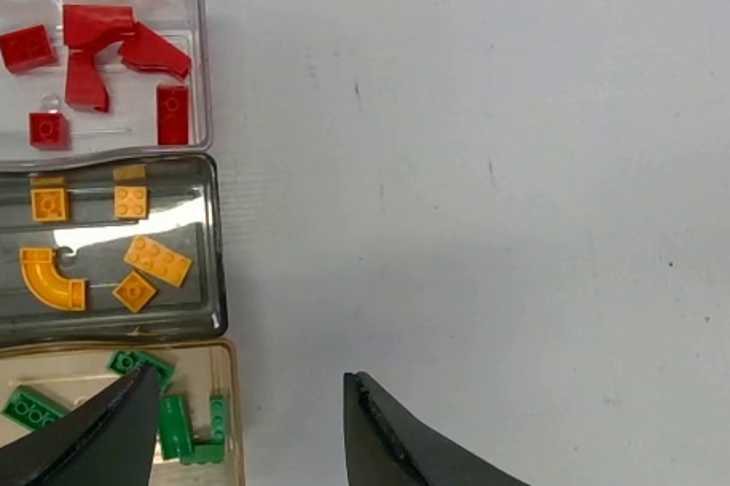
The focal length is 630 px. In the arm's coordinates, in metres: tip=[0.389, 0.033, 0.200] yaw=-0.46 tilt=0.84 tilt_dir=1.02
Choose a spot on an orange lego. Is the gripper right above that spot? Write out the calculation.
Orange lego: pixel (145, 255)
Spot straight below the gripper: (230, 324)
Offset right in the image ≈ -0.044 m
Offset up in the image ≈ 0.036 m
Image right, in the arm's axes = (cos(yaw), sin(yaw)) = (cos(-0.46), sin(-0.46)) = (0.896, -0.444)
Image up, in the arm's axes = (-sin(yaw), cos(yaw)) = (0.444, 0.896)
Move = offset right × image right + offset up × image up = -0.044 × (0.896, -0.444) + 0.036 × (0.444, 0.896) = (-0.023, 0.052) m
New position = tip + move = (0.389, 0.033) + (-0.023, 0.052) = (0.366, 0.085) m
Length of the move = √((-0.023)² + 0.052²) = 0.057 m
Lined up (within 0.02 m)? 0.057 ≥ 0.02, so no
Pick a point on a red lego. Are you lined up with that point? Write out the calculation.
Red lego: pixel (26, 48)
Spot straight below the gripper: (230, 324)
Offset right in the image ≈ -0.102 m
Offset up in the image ≈ 0.139 m
Image right, in the arm's axes = (cos(yaw), sin(yaw)) = (cos(-0.46), sin(-0.46)) = (0.896, -0.444)
Image up, in the arm's axes = (-sin(yaw), cos(yaw)) = (0.444, 0.896)
Move = offset right × image right + offset up × image up = -0.102 × (0.896, -0.444) + 0.139 × (0.444, 0.896) = (-0.030, 0.170) m
New position = tip + move = (0.389, 0.033) + (-0.030, 0.170) = (0.359, 0.203) m
Length of the move = √((-0.030)² + 0.170²) = 0.173 m
Lined up (within 0.02 m)? 0.173 ≥ 0.02, so no
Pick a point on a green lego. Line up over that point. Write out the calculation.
Green lego: pixel (29, 408)
Spot straight below the gripper: (230, 324)
Offset right in the image ≈ -0.105 m
Offset up in the image ≈ -0.043 m
Image right, in the arm's axes = (cos(yaw), sin(yaw)) = (cos(-0.46), sin(-0.46)) = (0.896, -0.444)
Image up, in the arm's axes = (-sin(yaw), cos(yaw)) = (0.444, 0.896)
Move = offset right × image right + offset up × image up = -0.105 × (0.896, -0.444) + (-0.043) × (0.444, 0.896) = (-0.113, 0.008) m
New position = tip + move = (0.389, 0.033) + (-0.113, 0.008) = (0.276, 0.041) m
Length of the move = √((-0.113)² + 0.008²) = 0.113 m
Already lined up (within 0.02 m)? 0.113 ≥ 0.02, so no
